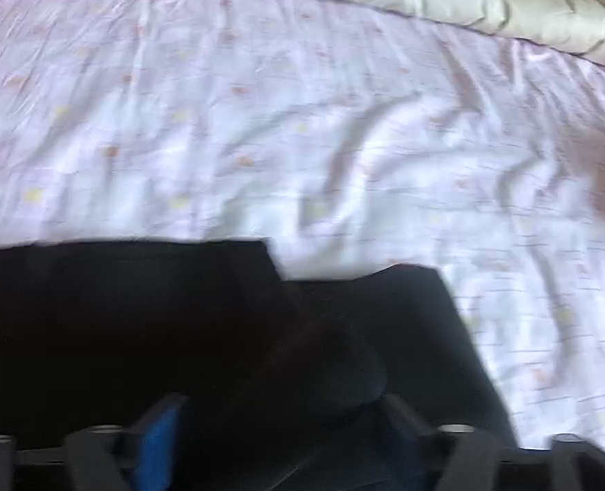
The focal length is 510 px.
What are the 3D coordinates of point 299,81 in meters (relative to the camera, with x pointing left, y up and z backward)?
(0.002, 0.141, -0.425)

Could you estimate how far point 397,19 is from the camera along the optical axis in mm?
583

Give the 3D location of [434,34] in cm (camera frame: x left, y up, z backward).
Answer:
(-16.4, 26.5, -58.4)

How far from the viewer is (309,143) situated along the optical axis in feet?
1.228

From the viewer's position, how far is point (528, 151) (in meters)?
0.465

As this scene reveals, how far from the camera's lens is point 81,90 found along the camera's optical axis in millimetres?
343

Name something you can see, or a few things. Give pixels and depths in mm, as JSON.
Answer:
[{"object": "wrinkled pale pink sheet", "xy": [220, 118], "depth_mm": 364}, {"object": "black pants", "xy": [27, 365], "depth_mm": 199}]

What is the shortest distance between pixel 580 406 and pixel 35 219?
0.362 m

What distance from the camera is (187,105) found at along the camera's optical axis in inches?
14.32

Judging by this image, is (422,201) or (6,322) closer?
(6,322)

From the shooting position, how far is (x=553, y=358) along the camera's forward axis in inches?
12.35

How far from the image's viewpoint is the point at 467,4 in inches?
23.05

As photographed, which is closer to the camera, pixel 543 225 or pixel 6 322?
pixel 6 322

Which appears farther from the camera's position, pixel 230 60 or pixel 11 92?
pixel 230 60

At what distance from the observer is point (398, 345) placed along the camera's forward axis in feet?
0.837

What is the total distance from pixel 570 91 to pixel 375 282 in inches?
20.60

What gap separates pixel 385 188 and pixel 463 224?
0.213 ft

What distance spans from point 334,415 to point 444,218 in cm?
26.0
